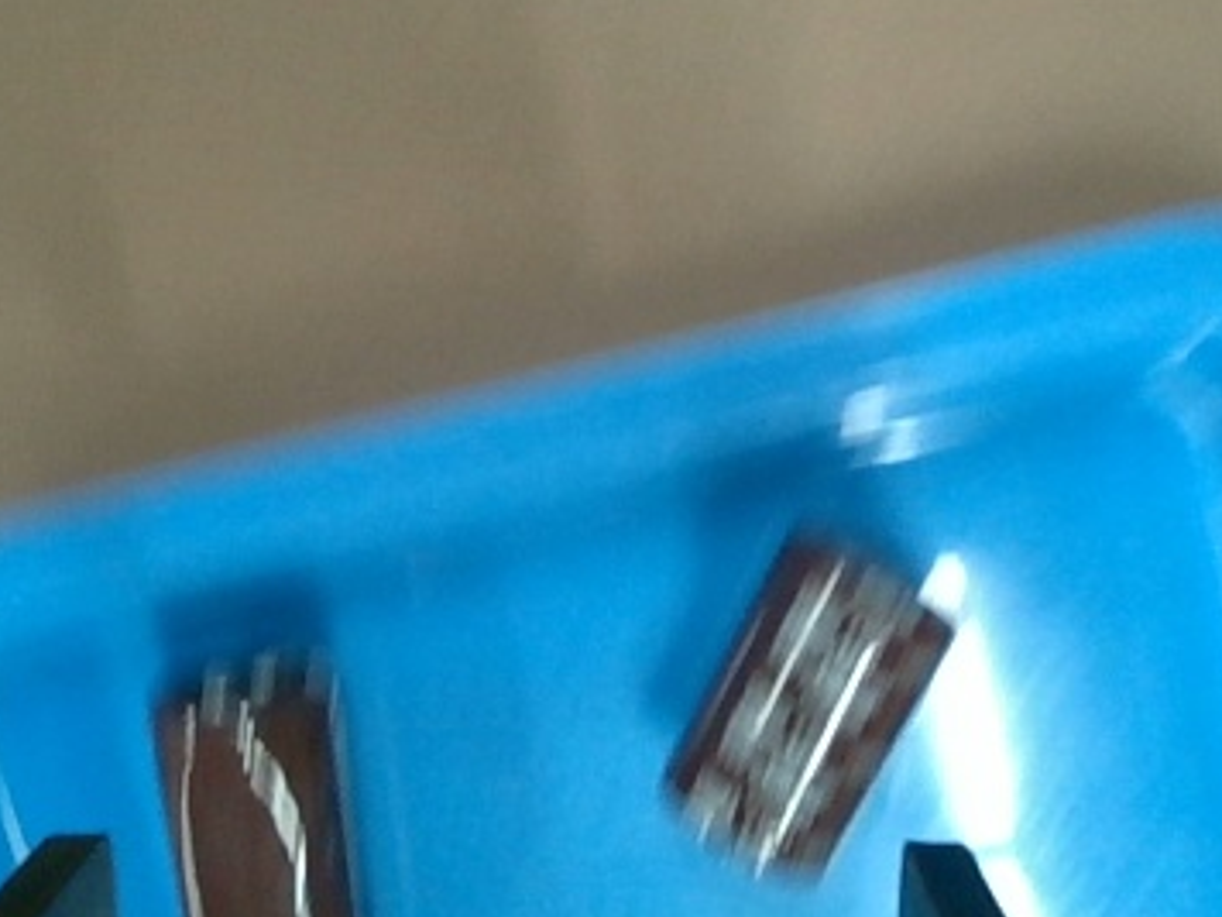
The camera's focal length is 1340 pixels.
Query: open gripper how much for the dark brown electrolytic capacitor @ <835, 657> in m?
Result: 0.026 metres
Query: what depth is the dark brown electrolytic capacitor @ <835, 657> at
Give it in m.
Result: 0.190 metres
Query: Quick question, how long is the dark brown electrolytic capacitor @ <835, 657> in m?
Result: 0.045 metres
